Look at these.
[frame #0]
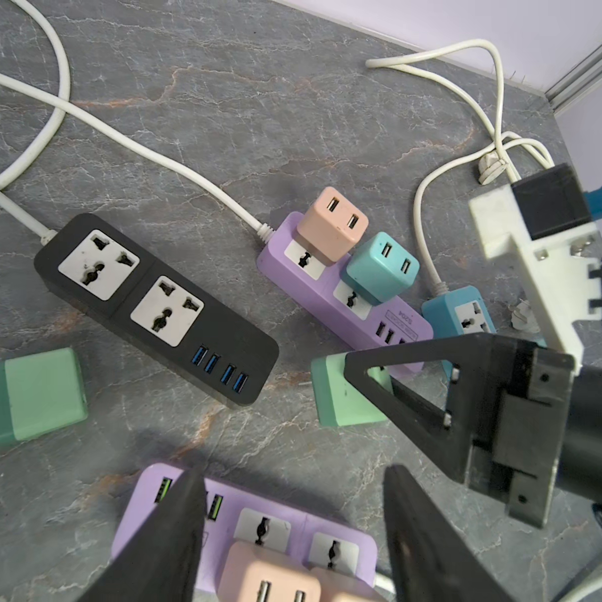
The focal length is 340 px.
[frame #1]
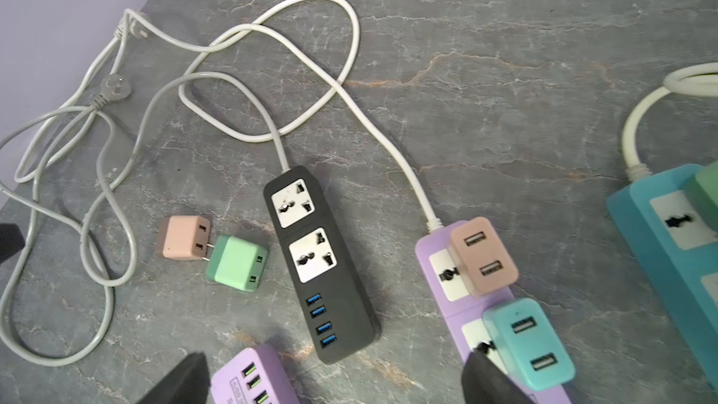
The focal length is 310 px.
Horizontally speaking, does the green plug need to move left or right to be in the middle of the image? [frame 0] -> Right.
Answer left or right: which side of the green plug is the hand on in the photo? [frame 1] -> Right.
